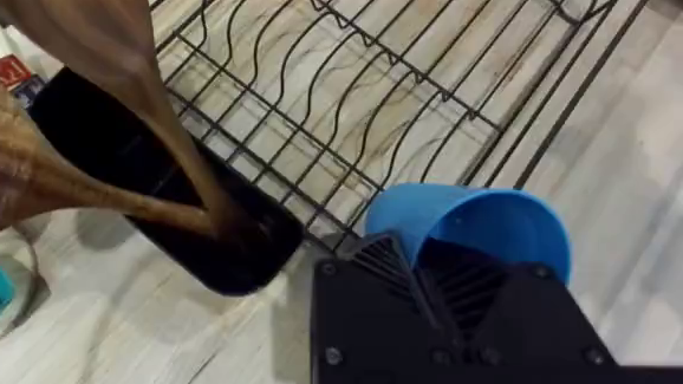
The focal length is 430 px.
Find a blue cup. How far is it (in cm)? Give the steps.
Pixel: (498, 221)
Edges: (368, 216), (567, 239)
Span in the image = sqrt((567 - 368)^2 + (239 - 216)^2) = 200 px
Real span ≈ 8.0 cm
Depth = focal length * real span / span in the image = 430 * 8.0 / 200 = 17.2 cm
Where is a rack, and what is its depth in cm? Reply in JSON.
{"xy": [350, 95], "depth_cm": 37.7}
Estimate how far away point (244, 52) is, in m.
0.38
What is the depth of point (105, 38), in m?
0.18
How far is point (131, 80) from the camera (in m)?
0.19
